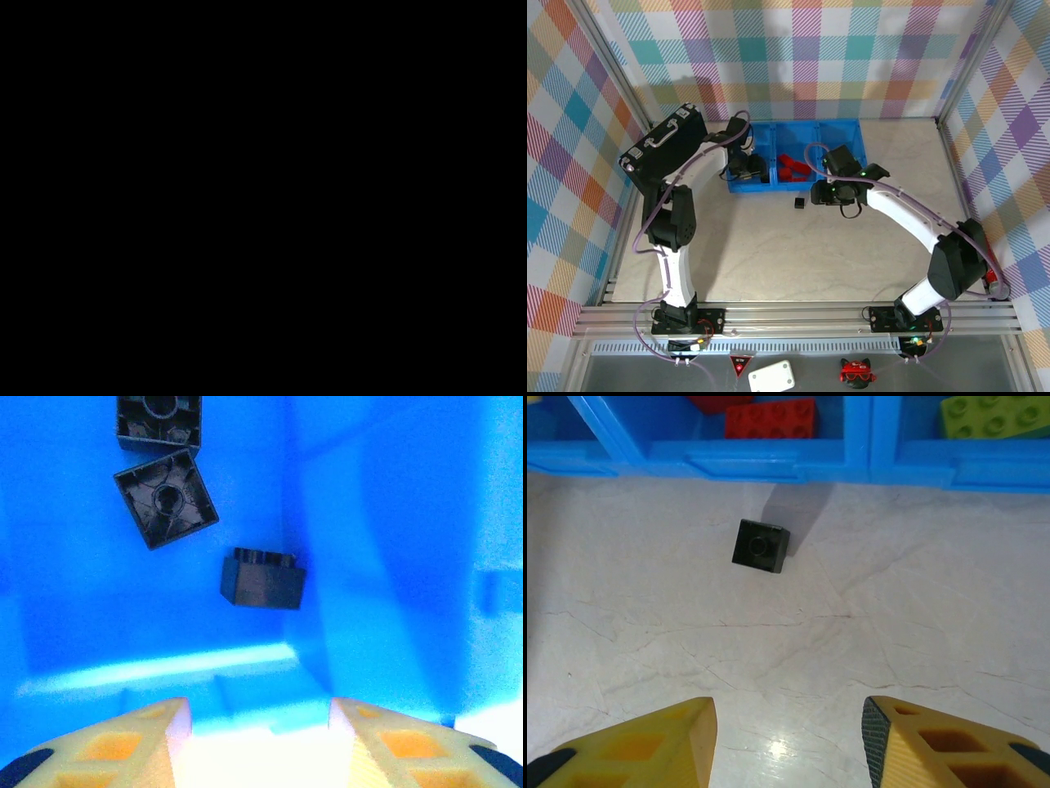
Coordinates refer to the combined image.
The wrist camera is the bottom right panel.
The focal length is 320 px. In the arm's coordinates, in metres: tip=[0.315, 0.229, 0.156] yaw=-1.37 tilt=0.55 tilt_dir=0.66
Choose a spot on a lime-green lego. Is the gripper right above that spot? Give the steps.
Lime-green lego: at (994, 416)
Where the gripper would land: (841, 646)
Error right in the picture ~ 0.090 m
Error up in the picture ~ 0.134 m
Picture right, in the arm's axes = (cos(yaw), sin(yaw)) = (cos(-1.37), sin(-1.37)) = (0.199, -0.980)
Picture up, in the arm's axes = (-sin(yaw), cos(yaw)) = (0.980, 0.199)
Move = error right * picture right + error up * picture up = 0.090 * (0.199, -0.980) + 0.134 * (0.980, 0.199) = (0.149, -0.062) m
Goal = tip + move = (0.315, 0.229) + (0.149, -0.062) = (0.464, 0.167) m
Distance to move = sqrt(0.149**2 + (-0.062)**2) = 0.161 m
Lined up (within 0.02 m)? 0.161 >= 0.02, so no
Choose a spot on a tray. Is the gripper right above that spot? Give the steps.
Tray: at (772, 460)
Where the gripper would land: (841, 646)
Error right in the picture ~ -0.031 m
Error up in the picture ~ 0.114 m
Picture right, in the arm's axes = (cos(yaw), sin(yaw)) = (cos(-1.37), sin(-1.37)) = (0.199, -0.980)
Picture up, in the arm's axes = (-sin(yaw), cos(yaw)) = (0.980, 0.199)
Move = error right * picture right + error up * picture up = -0.031 * (0.199, -0.980) + 0.114 * (0.980, 0.199) = (0.106, 0.053) m
Goal = tip + move = (0.315, 0.229) + (0.106, 0.053) = (0.421, 0.282) m
Distance to move = sqrt(0.106**2 + 0.053**2) = 0.119 m
Lined up (within 0.02 m)? 0.119 >= 0.02, so no
